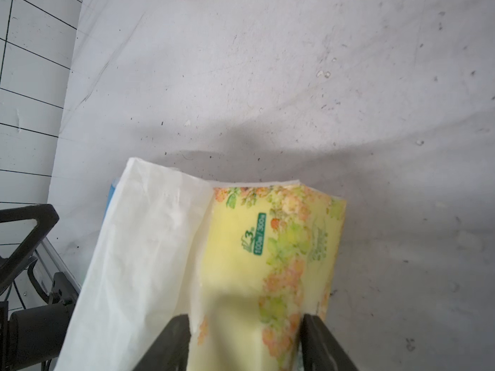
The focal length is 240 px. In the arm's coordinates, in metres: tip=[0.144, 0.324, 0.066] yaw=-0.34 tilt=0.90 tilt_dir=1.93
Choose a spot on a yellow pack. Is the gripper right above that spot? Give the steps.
Yellow pack: pixel (237, 260)
Where the gripper would land: (248, 328)
Offset right in the picture ≈ 0.002 m
Offset up in the picture ≈ 0.025 m
Picture right, in the arm's axes = (cos(yaw), sin(yaw)) = (cos(-0.34), sin(-0.34)) = (0.943, -0.333)
Picture up, in the arm's axes = (-sin(yaw), cos(yaw)) = (0.333, 0.943)
Move = offset right × picture right + offset up × picture up = 0.002 × (0.943, -0.333) + 0.025 × (0.333, 0.943) = (0.010, 0.023) m
Target = tip + move = (0.144, 0.324) + (0.010, 0.023) = (0.154, 0.347) m
Distance to move = √(0.010² + 0.023²) = 0.025 m
Lined up (within 0.02 m)? 0.025 ≥ 0.02, so no
